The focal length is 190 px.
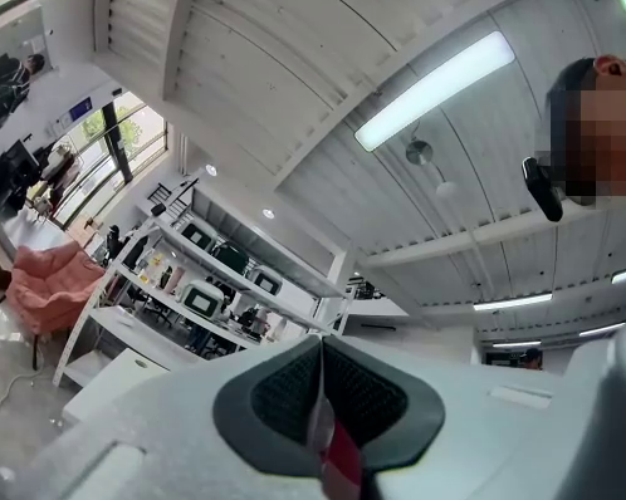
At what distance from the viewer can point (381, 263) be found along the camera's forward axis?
2940mm

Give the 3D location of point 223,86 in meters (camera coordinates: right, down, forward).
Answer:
(-1.025, -1.829, 1.618)

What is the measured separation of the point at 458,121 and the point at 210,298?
2.497 metres

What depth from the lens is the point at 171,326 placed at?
3688 mm

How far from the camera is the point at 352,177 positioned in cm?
209.3

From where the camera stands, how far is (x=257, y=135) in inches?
80.93

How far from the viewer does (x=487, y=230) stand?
5.735 feet

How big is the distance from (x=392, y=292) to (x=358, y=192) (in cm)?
226.9

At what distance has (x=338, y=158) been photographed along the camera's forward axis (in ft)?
6.413

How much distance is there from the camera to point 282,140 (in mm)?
2005

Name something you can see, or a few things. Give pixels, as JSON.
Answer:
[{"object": "tablecloth", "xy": [333, 460]}]

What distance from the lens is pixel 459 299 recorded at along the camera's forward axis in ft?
10.615

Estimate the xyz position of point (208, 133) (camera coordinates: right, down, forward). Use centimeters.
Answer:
(-140.7, -153.6, 211.8)

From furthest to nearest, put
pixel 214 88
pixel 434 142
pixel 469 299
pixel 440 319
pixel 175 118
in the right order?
pixel 440 319, pixel 469 299, pixel 175 118, pixel 214 88, pixel 434 142

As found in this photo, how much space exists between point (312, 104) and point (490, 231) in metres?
2.395

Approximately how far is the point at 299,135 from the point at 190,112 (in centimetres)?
164.0

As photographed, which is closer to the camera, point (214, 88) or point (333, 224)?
point (214, 88)

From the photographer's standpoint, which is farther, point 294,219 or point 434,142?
point 294,219
